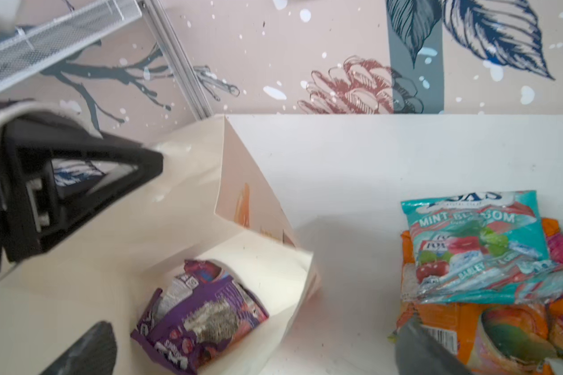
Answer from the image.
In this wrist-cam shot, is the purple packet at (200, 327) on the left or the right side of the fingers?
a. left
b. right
a

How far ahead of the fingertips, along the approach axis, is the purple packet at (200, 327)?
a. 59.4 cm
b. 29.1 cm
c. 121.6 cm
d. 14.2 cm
d

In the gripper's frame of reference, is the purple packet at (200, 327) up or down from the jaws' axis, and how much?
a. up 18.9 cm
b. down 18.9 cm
b

